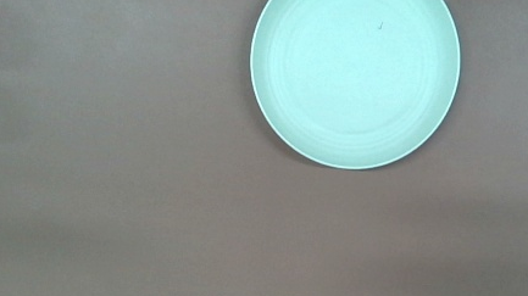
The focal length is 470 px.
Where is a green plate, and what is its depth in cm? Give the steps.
Position in the image: (355, 59)
Edges: (250, 61), (460, 61)
Span in the image = 460 - 250 = 210 px
Actual span: about 22.8 cm
Distance from the camera = focal length * actual span / span in the image = 470 * 22.8 / 210 = 51.0 cm
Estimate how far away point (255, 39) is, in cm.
49.8
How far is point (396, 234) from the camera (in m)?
0.576
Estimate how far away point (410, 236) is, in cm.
57.7
